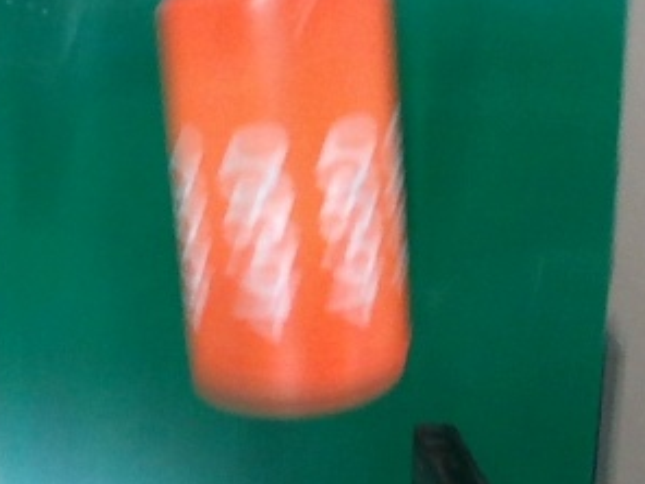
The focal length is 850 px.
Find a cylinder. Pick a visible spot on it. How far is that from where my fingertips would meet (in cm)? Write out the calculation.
Where the fingertips would meet: at (169, 446), depth ≈ 16.4 cm
Cylinder: at (286, 179), depth ≈ 16.8 cm
Forward = object depth - fingertip depth = 16.8 - 16.4 = 0.4 cm
Right of the fingertips ≈ 2.3 cm
Down from the fingertips ≈ -5.2 cm
Distance = sqrt(forward^2 + right^2 + down^2) = sqrt(0.4^2 + 2.3^2 + (-5.2)^2) = 5.7 cm
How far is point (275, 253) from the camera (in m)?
0.17
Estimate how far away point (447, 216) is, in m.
0.20
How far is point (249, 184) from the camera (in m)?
0.17
